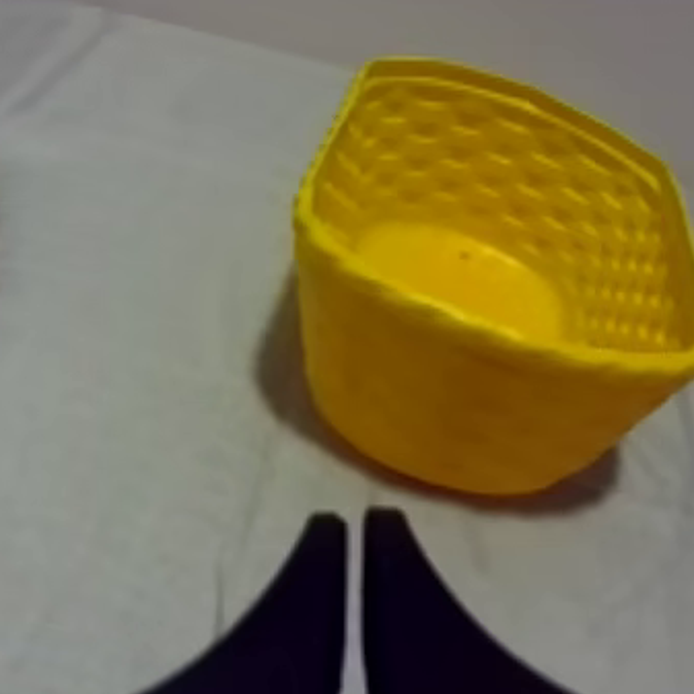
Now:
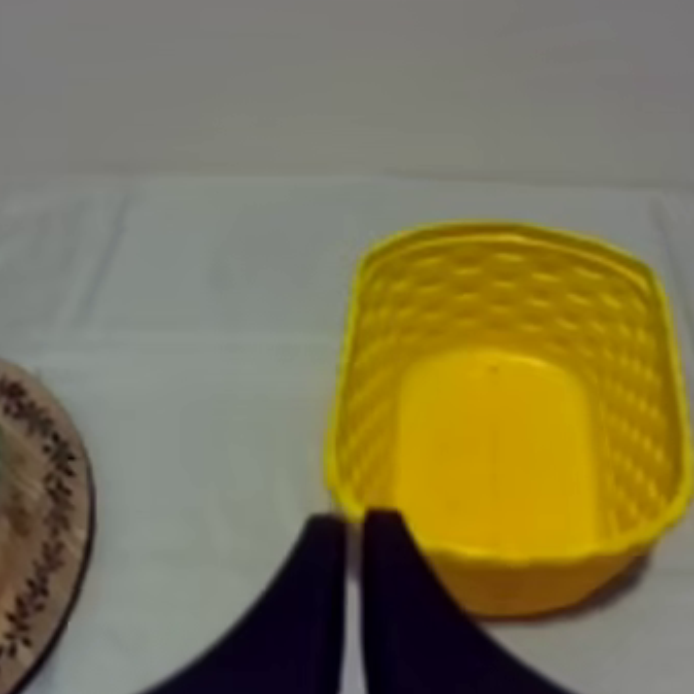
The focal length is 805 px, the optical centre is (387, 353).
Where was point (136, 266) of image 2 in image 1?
[99, 78]
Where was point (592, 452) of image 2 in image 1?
hidden
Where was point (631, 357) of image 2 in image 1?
[625, 258]
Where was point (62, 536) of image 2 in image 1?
out of view
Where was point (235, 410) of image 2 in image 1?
[169, 216]
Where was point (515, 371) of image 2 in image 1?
[486, 264]
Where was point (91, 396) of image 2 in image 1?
[12, 167]
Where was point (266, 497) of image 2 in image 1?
[182, 301]
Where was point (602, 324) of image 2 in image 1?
[595, 226]
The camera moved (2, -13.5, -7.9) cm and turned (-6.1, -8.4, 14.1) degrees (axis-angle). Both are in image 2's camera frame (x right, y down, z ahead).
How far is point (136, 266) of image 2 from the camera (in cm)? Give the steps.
Same point in image 1: (99, 78)
Lens distortion: too large to triangulate
Depth ≈ 60.1 cm
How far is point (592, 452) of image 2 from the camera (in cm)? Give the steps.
Same point in image 1: hidden, so can't triangulate
Depth ≈ 48.8 cm
